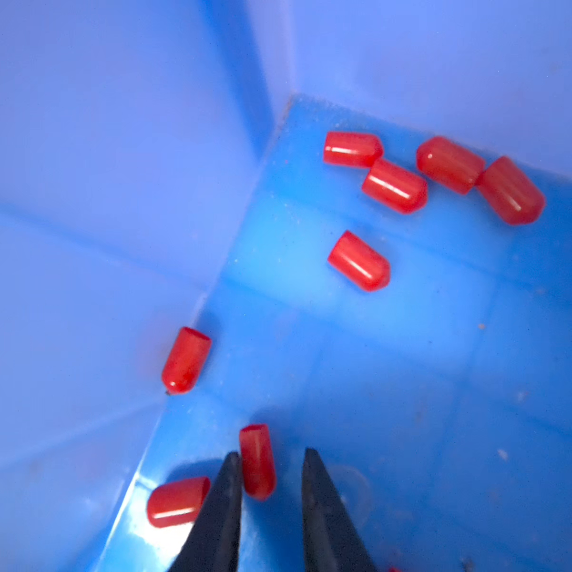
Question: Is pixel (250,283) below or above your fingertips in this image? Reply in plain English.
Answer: Pixel (250,283) appears above the fingertips in the image.

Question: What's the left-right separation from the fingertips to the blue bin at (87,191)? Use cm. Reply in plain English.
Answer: Looks like 3.7 cm to the left.

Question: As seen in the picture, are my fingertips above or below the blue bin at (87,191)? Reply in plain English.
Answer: In the picture, the fingertips are below the blue bin at (87,191).

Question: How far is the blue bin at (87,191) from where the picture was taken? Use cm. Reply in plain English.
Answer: Its depth is about 6.2 cm.

